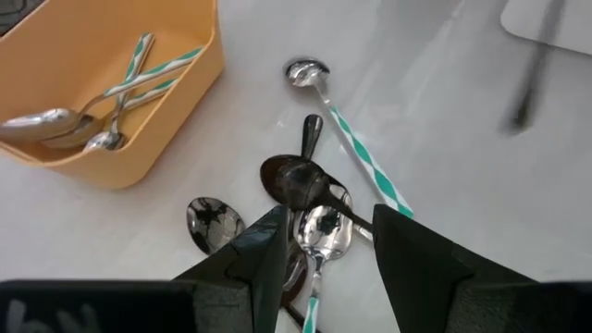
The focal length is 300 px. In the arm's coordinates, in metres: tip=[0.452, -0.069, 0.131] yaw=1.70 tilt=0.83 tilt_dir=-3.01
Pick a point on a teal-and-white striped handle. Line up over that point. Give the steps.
Teal-and-white striped handle: pixel (393, 199)
Going straight down, the gripper lands at: (313, 276)
Error right in the picture ~ 0.068 m
Error up in the picture ~ 0.060 m
Picture right, in the arm's axes = (cos(yaw), sin(yaw)) = (cos(1.70), sin(1.70)) = (-0.129, 0.992)
Picture up, in the arm's axes = (-sin(yaw), cos(yaw)) = (-0.992, -0.129)
Move = error right * picture right + error up * picture up = 0.068 * (-0.129, 0.992) + 0.060 * (-0.992, -0.129) = (-0.068, 0.060) m
Goal = tip + move = (0.452, -0.069) + (-0.068, 0.060) = (0.384, -0.009) m
Distance to move = sqrt((-0.068)**2 + 0.060**2) = 0.091 m
Lined up before the move (within 0.02 m)? 0.091 >= 0.02, so no
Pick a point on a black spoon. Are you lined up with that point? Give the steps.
Black spoon: pixel (294, 179)
Going straight down, the gripper lands at: (313, 276)
Error right in the picture ~ -0.014 m
Error up in the picture ~ 0.077 m
Picture right, in the arm's axes = (cos(yaw), sin(yaw)) = (cos(1.70), sin(1.70)) = (-0.129, 0.992)
Picture up, in the arm's axes = (-sin(yaw), cos(yaw)) = (-0.992, -0.129)
Move = error right * picture right + error up * picture up = -0.014 * (-0.129, 0.992) + 0.077 * (-0.992, -0.129) = (-0.075, -0.024) m
Goal = tip + move = (0.452, -0.069) + (-0.075, -0.024) = (0.377, -0.093) m
Distance to move = sqrt((-0.075)**2 + (-0.024)**2) = 0.079 m
Lined up (within 0.02 m)? 0.079 >= 0.02, so no
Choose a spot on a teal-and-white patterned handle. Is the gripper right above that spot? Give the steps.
Teal-and-white patterned handle: pixel (144, 95)
Going straight down, the gripper lands at: (313, 276)
Error right in the picture ~ -0.165 m
Error up in the picture ~ 0.171 m
Picture right, in the arm's axes = (cos(yaw), sin(yaw)) = (cos(1.70), sin(1.70)) = (-0.129, 0.992)
Picture up, in the arm's axes = (-sin(yaw), cos(yaw)) = (-0.992, -0.129)
Move = error right * picture right + error up * picture up = -0.165 * (-0.129, 0.992) + 0.171 * (-0.992, -0.129) = (-0.148, -0.186) m
Goal = tip + move = (0.452, -0.069) + (-0.148, -0.186) = (0.304, -0.255) m
Distance to move = sqrt((-0.148)**2 + (-0.186)**2) = 0.238 m
Lined up (within 0.02 m)? 0.238 >= 0.02, so no
